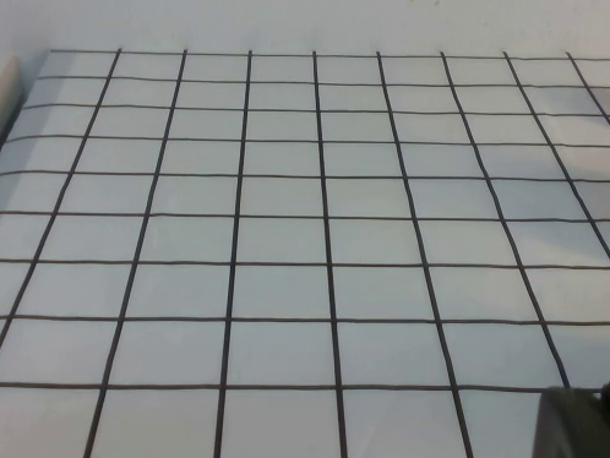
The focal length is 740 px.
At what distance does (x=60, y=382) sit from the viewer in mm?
303

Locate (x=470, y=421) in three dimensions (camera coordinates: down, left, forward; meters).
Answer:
(0.076, -0.065, 0.292)

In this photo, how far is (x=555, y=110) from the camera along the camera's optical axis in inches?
19.57

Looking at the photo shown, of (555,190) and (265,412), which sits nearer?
(265,412)

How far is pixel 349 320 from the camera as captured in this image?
1.101 feet

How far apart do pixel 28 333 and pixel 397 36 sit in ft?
1.15

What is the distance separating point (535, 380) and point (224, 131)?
0.25m

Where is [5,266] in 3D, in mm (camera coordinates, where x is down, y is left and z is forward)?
(18, 143, 358)

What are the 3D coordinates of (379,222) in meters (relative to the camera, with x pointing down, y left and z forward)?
(-0.004, -0.039, 0.394)

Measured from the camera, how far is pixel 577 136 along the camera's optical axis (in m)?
0.47

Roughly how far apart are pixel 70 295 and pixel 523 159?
0.27 metres

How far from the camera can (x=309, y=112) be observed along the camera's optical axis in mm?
487

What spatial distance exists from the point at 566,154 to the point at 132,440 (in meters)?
0.31

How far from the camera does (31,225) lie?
38.4cm

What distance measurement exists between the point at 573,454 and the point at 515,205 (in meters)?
0.33

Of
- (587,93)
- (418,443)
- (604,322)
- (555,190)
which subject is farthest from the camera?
(587,93)

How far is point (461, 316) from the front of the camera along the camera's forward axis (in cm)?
33.9

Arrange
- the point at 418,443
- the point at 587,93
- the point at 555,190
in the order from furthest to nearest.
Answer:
the point at 587,93 > the point at 555,190 > the point at 418,443

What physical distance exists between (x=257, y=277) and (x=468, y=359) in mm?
106

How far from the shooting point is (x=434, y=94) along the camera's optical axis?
511 mm

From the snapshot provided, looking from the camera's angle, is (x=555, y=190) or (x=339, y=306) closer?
(x=339, y=306)

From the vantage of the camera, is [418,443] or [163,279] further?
[163,279]

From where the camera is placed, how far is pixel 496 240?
385 millimetres
